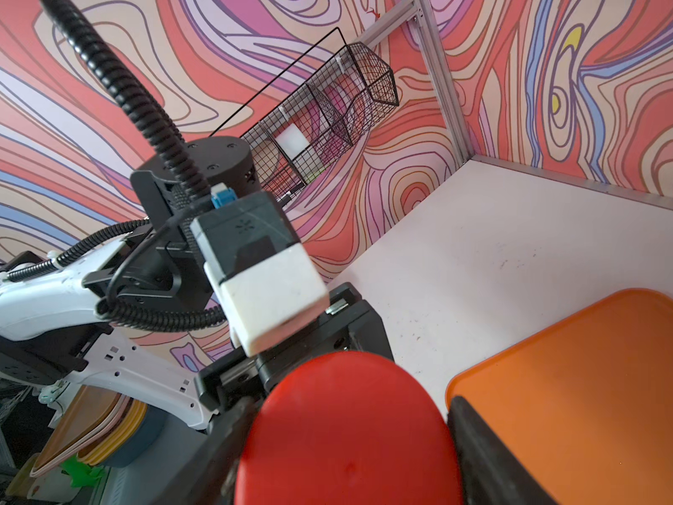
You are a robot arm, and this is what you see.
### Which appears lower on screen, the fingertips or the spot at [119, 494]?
The spot at [119, 494]

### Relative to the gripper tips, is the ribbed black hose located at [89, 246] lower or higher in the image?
Higher

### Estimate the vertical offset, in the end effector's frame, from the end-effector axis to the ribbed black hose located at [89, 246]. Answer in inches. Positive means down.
+1.1

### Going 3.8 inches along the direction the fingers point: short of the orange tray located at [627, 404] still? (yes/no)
Yes

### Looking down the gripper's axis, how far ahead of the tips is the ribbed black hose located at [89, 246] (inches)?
7.0

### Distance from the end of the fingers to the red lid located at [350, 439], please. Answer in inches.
0.7

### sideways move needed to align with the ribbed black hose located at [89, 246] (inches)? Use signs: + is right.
-10.0

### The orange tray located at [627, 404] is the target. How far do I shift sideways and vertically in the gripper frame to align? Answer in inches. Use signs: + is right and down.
(+12.3, +8.0)

